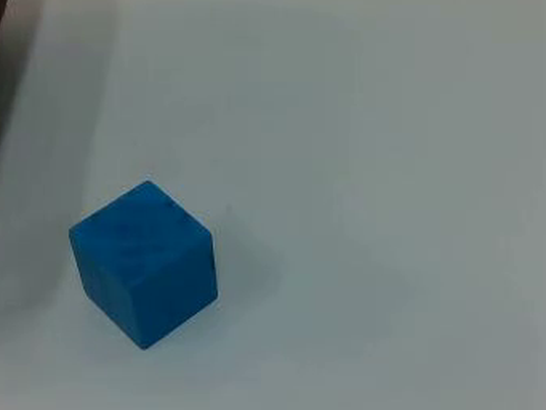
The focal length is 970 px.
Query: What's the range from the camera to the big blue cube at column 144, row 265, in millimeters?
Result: 436
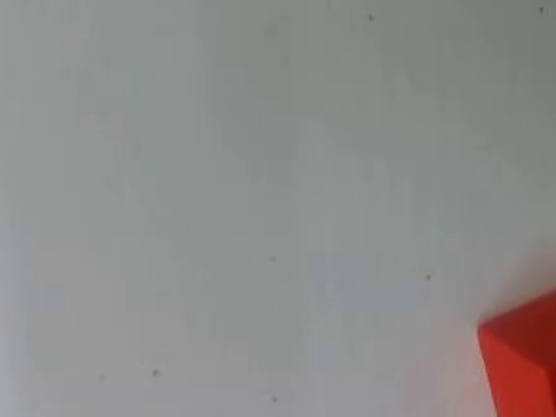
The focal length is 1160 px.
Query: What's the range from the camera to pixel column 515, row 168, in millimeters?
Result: 244
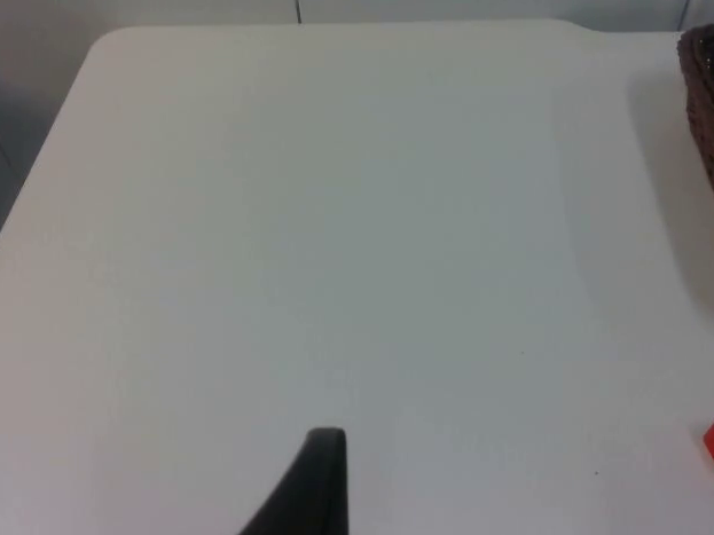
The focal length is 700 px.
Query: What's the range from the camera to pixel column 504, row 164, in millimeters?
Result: 594
